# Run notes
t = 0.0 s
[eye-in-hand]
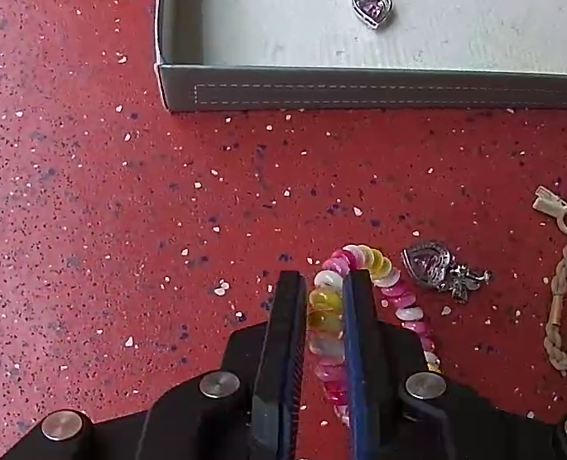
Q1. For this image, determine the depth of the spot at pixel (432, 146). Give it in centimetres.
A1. 20.8 centimeters

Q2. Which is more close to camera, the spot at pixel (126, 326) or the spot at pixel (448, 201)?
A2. The spot at pixel (126, 326)

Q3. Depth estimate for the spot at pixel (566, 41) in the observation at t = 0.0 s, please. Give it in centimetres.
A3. 23.0 centimeters

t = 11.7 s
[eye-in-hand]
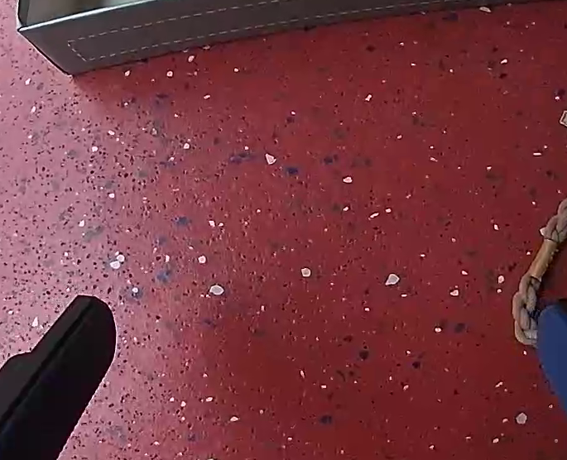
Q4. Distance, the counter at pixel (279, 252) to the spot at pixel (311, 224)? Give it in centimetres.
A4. 1.3 centimeters

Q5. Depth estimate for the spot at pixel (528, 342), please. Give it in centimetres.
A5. 13.7 centimeters

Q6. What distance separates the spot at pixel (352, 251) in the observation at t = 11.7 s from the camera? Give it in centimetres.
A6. 15.2 centimeters

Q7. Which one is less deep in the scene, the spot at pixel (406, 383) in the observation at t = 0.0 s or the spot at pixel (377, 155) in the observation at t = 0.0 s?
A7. The spot at pixel (406, 383) in the observation at t = 0.0 s

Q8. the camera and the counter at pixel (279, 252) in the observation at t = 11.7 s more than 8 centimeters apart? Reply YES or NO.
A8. YES

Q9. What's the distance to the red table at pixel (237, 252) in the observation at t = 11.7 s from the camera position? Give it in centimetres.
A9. 15.6 centimeters

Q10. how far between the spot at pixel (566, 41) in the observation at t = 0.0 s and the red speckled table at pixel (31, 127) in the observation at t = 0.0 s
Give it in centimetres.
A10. 26.6 centimeters

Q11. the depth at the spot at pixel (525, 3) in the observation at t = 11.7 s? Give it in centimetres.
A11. 15.7 centimeters

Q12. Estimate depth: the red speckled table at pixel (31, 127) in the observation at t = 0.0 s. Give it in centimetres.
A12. 18.6 centimeters

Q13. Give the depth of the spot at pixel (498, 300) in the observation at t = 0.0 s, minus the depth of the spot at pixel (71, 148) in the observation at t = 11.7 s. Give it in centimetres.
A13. 2.8 centimeters

